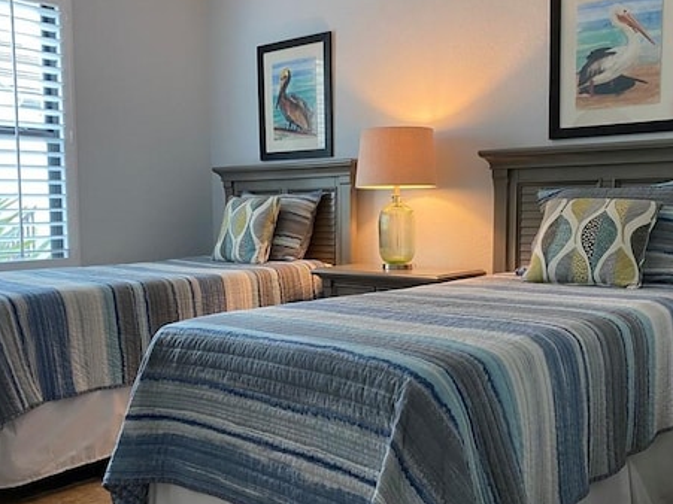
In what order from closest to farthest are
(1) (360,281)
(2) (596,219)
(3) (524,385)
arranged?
(3) (524,385) → (2) (596,219) → (1) (360,281)

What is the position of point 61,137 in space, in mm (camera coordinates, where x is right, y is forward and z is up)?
(-1589, 4195, 659)

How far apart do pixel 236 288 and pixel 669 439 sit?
6.49ft

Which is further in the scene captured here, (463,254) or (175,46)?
(175,46)

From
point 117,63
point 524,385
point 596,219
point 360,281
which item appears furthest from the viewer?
point 117,63

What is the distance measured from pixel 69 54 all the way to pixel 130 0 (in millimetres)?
584

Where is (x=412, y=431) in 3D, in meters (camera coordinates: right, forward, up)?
(0.15, 1.45, -0.36)

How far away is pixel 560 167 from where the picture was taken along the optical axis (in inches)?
131

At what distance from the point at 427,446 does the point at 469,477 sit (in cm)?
11

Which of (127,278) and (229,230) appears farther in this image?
(229,230)

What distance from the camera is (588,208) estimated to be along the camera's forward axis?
2.88m

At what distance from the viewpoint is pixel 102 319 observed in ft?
9.75

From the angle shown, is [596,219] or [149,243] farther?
[149,243]

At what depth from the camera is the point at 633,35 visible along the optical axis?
3.16m

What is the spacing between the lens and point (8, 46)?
392 centimetres

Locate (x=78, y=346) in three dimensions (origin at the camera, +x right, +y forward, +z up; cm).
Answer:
(-104, 289, -38)

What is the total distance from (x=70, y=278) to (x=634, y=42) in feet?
8.68

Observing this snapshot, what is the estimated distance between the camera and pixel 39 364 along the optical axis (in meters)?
2.75

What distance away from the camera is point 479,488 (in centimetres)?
149

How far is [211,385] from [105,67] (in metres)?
3.14

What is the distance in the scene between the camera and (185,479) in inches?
74.0

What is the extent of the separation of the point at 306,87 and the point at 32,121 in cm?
158

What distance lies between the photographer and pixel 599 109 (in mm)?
3283
